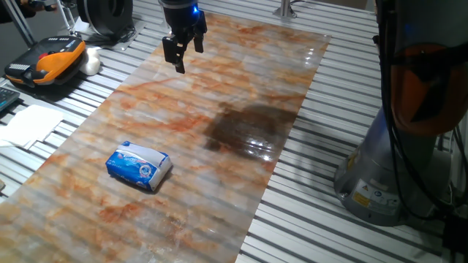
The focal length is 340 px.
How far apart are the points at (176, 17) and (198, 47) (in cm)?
14.9
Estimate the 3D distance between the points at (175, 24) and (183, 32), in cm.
3.0
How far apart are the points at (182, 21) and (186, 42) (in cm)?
5.8
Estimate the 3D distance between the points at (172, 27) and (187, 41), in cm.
4.8
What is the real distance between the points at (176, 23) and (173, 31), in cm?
2.4
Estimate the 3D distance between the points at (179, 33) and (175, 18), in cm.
3.5
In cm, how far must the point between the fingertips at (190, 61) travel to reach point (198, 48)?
4.4
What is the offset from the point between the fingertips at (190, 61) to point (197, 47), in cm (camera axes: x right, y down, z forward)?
1.6, -3.7, 1.8
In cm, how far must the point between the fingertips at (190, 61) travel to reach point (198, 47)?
4.4
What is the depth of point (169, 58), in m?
0.76
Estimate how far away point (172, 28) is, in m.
0.73
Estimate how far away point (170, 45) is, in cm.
72.8
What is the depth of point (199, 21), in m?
0.81
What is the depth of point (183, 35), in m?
0.76
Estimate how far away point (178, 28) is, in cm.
73.2
